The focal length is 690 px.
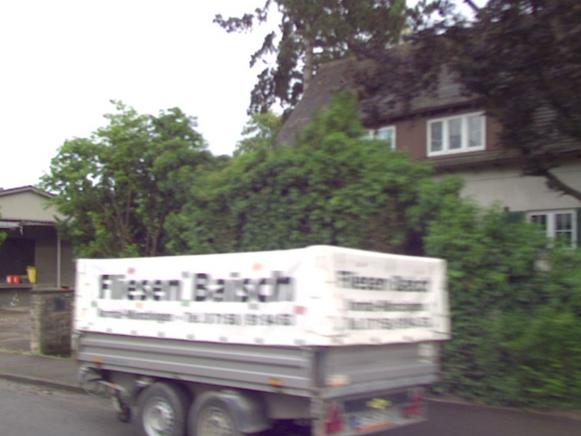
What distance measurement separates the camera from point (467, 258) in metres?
8.27

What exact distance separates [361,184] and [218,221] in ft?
9.12

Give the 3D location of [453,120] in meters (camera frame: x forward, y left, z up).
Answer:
(19.05, -4.41, 2.56)

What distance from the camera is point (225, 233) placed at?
1091 cm

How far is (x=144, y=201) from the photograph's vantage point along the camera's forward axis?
14.4 meters

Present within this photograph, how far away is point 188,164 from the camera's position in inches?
487

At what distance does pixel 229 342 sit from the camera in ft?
17.9

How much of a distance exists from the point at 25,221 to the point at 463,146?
2857 cm

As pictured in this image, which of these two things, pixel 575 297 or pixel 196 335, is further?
pixel 575 297

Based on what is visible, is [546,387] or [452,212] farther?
[452,212]

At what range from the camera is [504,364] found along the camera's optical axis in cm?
799

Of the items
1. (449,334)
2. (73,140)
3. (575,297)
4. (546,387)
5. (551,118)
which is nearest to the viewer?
(449,334)

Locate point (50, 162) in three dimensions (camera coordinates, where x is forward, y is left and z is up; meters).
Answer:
(15.51, 5.46, 1.22)

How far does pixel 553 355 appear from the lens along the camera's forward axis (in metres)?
7.61

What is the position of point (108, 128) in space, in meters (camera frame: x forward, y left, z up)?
(15.00, 3.96, 1.88)

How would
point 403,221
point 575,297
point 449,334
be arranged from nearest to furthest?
point 449,334 → point 575,297 → point 403,221

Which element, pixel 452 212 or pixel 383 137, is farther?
pixel 383 137

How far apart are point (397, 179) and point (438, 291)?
320cm

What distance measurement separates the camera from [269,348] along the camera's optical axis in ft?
17.0

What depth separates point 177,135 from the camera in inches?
593

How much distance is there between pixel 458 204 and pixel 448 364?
309cm

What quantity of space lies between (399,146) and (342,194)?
1.25 metres

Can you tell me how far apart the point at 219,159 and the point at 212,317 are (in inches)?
360
